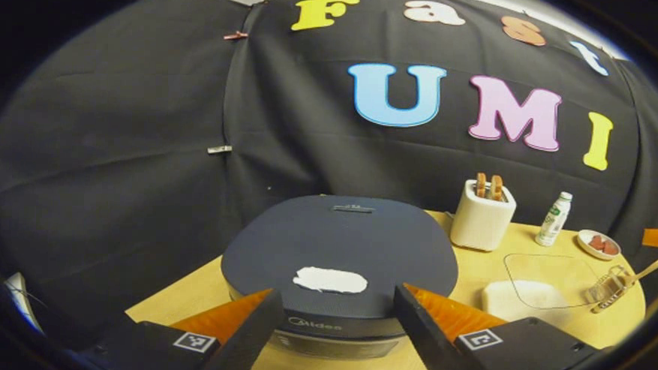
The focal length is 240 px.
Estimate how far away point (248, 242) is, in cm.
26.3
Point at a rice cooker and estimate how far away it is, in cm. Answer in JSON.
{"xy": [336, 245], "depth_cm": 26.3}
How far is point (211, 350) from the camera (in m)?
0.068
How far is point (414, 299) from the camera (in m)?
0.131
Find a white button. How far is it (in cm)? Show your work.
Location: (330, 279)
Edge pixels: (295, 276), (366, 285)
Span in the image = sqrt((366 - 295)^2 + (285 - 276)^2) = 72 px
True span: about 6.6 cm
Depth = focal length * true span / span in the image = 240 * 6.6 / 72 = 22.0 cm
